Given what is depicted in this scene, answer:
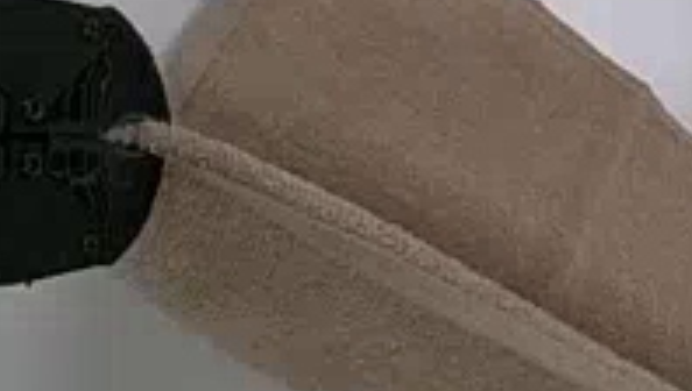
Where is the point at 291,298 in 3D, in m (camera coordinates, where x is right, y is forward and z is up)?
(-0.018, 0.272, -0.036)

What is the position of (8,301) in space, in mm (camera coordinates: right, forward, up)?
(-111, 265, -35)

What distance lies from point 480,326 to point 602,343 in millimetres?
80

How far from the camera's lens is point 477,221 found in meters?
0.327

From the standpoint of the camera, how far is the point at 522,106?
34.4cm

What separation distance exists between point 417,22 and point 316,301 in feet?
0.451

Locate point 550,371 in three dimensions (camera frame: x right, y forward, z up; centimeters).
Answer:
(8.1, 29.9, -7.0)

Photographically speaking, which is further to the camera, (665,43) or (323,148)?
(665,43)

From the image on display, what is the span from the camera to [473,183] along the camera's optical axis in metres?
0.330

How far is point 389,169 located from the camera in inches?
12.64

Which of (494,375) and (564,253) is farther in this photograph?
(564,253)

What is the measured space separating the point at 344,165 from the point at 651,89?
0.184 m

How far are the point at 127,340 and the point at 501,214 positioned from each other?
16.0 cm

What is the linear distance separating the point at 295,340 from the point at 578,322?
132 mm

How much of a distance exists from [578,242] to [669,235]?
4.7 cm

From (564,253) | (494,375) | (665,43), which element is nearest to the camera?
(494,375)

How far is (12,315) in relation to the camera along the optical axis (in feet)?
0.871

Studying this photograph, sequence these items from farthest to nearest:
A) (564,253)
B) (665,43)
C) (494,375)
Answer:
(665,43) > (564,253) > (494,375)

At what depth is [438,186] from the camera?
32.4 centimetres

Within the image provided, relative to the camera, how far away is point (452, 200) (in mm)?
325

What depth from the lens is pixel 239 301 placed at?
0.894 ft

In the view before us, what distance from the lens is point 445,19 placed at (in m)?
0.341
